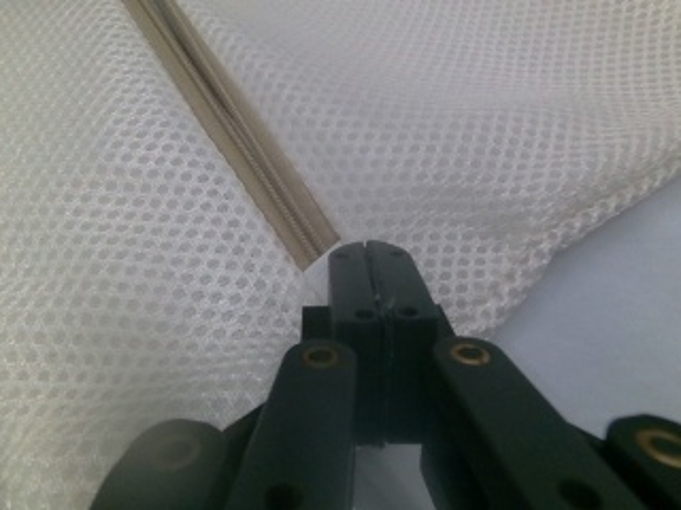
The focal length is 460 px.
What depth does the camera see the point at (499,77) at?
~14.0 centimetres
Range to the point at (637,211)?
~11.4 centimetres
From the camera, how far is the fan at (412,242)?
I don't see the fan anywhere in the frame.
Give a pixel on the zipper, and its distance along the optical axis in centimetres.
(226,128), 11.1 centimetres
